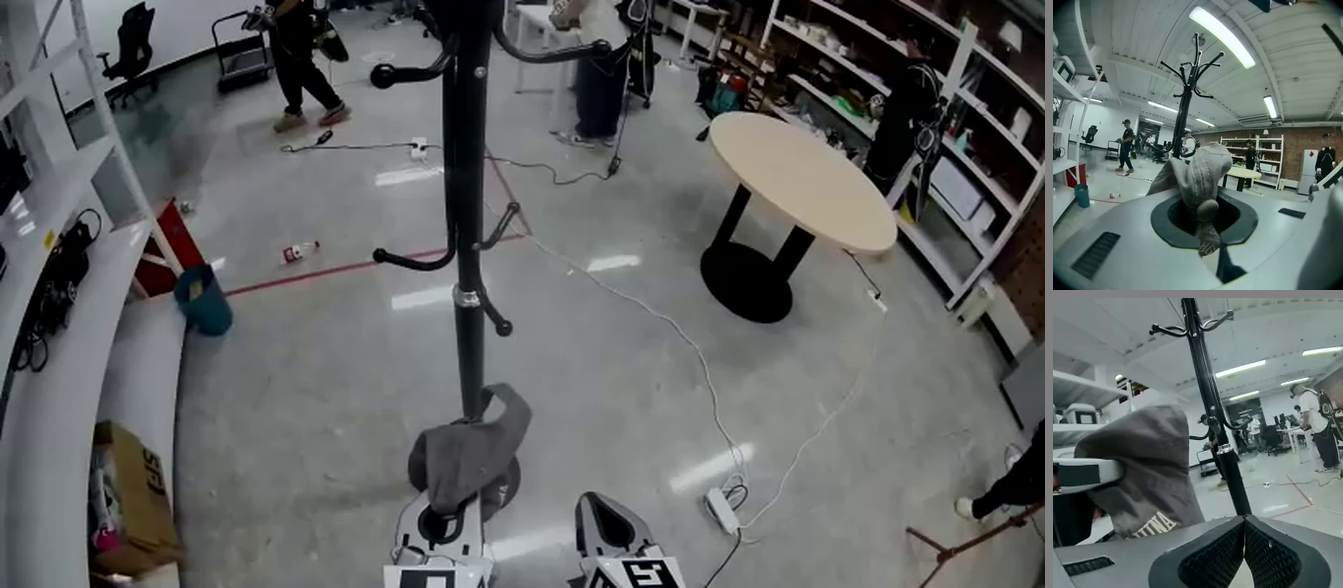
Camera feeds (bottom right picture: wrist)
The rack located at (1207, 381): less than 60 centimetres from camera? Answer yes or no. Yes.
The cap located at (1147, 471): less than 10 centimetres from camera? Answer yes or no. No.
Pixel (1178, 429): less than 10 centimetres from camera? Answer yes or no. No.
Pixel (1142, 412): less than 10 centimetres from camera? Answer yes or no. No.
